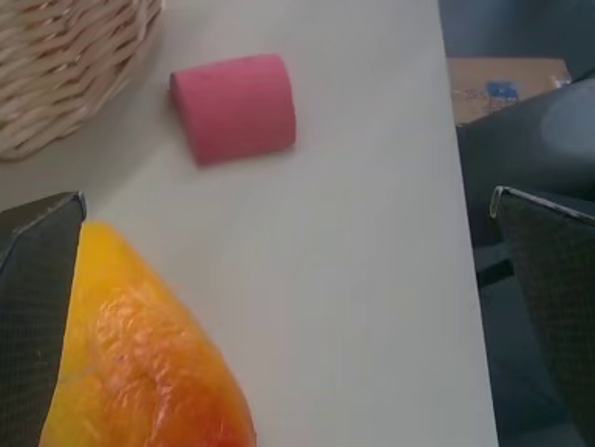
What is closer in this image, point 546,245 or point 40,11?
point 546,245

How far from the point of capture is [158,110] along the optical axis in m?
0.269

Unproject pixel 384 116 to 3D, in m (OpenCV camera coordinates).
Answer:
(0.039, -0.049, 0.285)

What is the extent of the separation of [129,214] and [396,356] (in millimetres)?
115

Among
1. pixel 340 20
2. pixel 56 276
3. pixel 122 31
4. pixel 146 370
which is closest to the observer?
pixel 56 276

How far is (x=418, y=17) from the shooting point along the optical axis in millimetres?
323

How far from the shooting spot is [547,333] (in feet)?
0.305

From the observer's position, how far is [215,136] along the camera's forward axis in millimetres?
251

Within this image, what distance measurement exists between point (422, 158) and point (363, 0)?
103 mm

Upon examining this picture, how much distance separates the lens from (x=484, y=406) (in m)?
0.227

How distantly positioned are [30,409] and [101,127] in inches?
8.09

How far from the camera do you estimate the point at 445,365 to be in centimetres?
23.3

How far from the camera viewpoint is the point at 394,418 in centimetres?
22.0

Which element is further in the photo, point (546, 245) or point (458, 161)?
point (458, 161)

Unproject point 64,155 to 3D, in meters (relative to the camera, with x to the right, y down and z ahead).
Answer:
(-0.100, -0.029, 0.252)

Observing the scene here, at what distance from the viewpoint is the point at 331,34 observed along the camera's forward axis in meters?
0.307

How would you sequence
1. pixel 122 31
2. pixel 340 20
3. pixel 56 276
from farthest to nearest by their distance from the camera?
pixel 340 20 → pixel 122 31 → pixel 56 276

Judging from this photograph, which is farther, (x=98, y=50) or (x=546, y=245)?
(x=98, y=50)

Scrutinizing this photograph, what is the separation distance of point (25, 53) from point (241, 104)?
0.297ft

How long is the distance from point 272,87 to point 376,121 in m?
0.055

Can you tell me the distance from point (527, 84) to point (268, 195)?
45.22 inches

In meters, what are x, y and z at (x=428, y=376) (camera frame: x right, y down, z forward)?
(0.046, 0.054, 0.229)

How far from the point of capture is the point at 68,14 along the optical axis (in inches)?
7.65
